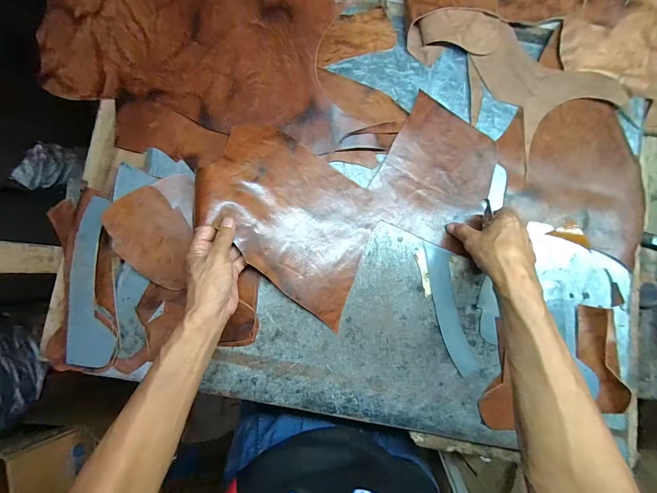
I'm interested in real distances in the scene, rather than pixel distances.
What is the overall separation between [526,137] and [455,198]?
156mm

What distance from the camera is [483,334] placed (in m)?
0.46

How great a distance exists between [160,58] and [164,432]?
50.8 centimetres

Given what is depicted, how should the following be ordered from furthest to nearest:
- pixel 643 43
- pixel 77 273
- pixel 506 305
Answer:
pixel 643 43 > pixel 77 273 > pixel 506 305

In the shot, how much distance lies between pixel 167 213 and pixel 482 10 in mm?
566

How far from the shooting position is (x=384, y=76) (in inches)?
19.64

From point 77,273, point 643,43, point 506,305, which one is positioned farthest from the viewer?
point 643,43

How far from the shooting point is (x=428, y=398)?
448 millimetres

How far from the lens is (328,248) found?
46.4cm

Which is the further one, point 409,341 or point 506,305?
point 409,341

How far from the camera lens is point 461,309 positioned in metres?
0.47

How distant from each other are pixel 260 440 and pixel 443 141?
1.775ft

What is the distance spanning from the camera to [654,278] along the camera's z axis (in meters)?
0.50

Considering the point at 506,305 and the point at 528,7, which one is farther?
the point at 528,7

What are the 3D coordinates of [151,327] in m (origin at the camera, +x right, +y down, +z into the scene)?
(-0.251, 0.115, 0.444)

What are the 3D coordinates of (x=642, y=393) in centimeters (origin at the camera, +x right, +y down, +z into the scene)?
(48.9, 22.9, 48.6)

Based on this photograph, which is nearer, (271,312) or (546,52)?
(271,312)

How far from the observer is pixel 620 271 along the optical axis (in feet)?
1.55

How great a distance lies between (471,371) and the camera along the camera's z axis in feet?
1.49

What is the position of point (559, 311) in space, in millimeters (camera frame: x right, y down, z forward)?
(344, 96, 464)

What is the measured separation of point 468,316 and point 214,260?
36.8 centimetres

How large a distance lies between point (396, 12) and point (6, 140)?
1.24m

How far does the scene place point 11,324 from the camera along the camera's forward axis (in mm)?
955
